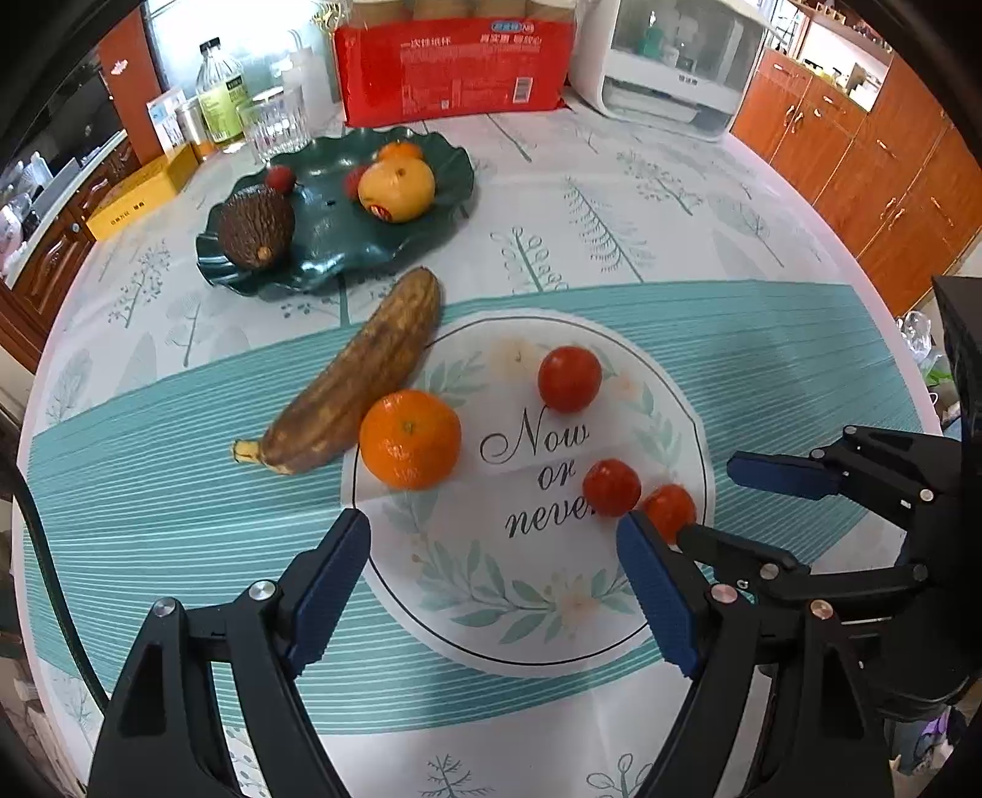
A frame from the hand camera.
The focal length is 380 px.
Suppose a robot labels objects in order along a horizontal pass, and the tangerine located at x=410, y=439 gets a later label than the avocado. Did it start at the right or left?
Left.
Would it be wrong to deny that the avocado is to the left of the tangerine located at x=410, y=439, from the camera's perspective?
Yes.
If this photo were rotated 180 degrees, which would then sit nearer the bottom edge, the avocado or the tangerine located at x=410, y=439?
The avocado.
